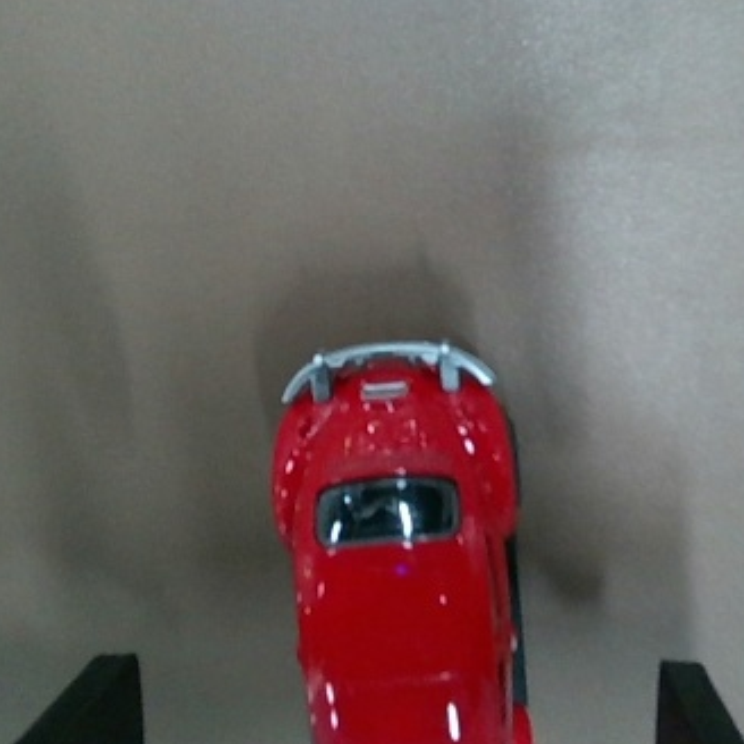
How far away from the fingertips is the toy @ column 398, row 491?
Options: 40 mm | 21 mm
40 mm
